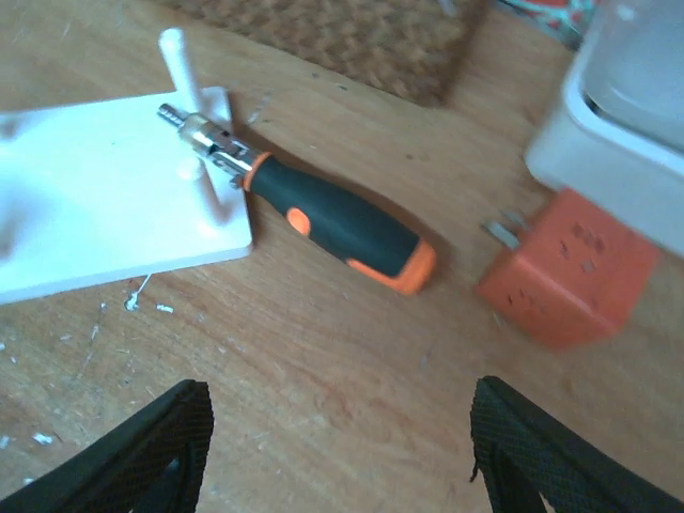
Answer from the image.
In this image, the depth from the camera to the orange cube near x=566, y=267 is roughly 20.4 cm.
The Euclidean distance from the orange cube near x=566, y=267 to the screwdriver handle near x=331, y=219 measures 12.2 cm.
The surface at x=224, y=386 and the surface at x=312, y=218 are 10.3 cm apart.
